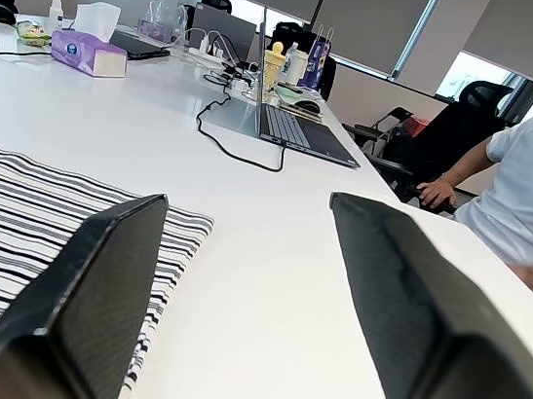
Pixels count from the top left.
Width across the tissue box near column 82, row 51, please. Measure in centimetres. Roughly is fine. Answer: 7 cm, roughly.
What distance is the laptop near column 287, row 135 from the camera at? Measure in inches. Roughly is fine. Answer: It's about 27 in away.
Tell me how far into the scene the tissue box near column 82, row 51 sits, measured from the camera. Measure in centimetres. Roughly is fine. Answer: About 62 cm from the camera.
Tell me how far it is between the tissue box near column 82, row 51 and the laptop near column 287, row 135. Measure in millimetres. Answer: Straight line: 471 mm.
